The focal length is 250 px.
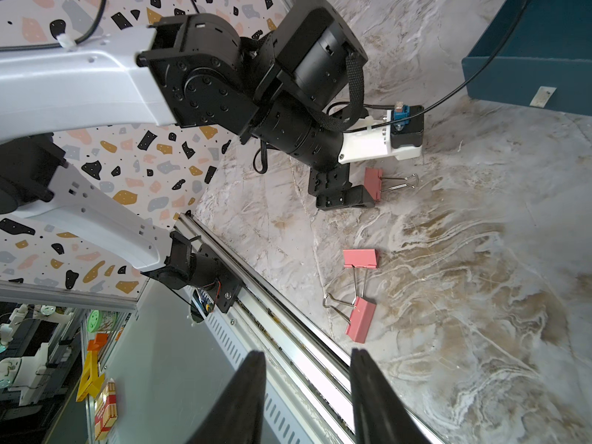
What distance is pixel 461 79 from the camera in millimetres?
359

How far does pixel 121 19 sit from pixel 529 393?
929mm

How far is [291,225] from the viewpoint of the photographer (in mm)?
480

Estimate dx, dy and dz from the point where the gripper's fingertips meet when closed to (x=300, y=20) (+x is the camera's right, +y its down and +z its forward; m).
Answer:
(-0.002, -0.194, 0.094)

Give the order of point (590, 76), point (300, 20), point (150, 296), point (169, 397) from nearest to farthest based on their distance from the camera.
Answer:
1. point (300, 20)
2. point (590, 76)
3. point (169, 397)
4. point (150, 296)

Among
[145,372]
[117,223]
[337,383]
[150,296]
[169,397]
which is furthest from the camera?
[150,296]

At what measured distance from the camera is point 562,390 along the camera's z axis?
0.20 meters

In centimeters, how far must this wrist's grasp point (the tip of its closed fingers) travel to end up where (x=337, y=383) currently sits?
28.4

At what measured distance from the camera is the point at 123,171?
0.68 m

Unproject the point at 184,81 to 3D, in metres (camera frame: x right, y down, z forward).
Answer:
(-0.085, -0.101, 0.195)

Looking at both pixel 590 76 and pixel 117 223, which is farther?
pixel 117 223

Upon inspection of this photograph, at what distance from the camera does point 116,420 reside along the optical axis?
0.63m

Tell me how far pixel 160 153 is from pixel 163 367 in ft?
1.69

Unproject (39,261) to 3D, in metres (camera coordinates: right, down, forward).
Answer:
(-0.615, 0.089, 0.631)

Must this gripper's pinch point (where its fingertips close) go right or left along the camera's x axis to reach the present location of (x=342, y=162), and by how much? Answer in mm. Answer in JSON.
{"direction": "right", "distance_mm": 50}

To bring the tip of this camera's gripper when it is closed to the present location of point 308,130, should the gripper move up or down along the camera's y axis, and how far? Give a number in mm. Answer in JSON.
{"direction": "up", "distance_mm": 140}

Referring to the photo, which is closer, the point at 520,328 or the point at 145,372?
the point at 520,328

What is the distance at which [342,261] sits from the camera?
38.3 centimetres

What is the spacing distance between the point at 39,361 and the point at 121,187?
925 mm

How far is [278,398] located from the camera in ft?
1.23

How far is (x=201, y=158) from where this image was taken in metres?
0.79

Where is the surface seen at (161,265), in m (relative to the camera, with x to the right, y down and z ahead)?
(-0.233, 0.071, 0.446)

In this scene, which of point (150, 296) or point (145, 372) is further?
point (150, 296)

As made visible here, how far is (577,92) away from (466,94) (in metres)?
0.12

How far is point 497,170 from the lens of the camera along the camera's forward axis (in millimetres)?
290

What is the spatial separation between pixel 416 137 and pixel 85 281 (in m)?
0.86

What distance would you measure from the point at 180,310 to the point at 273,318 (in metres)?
0.30
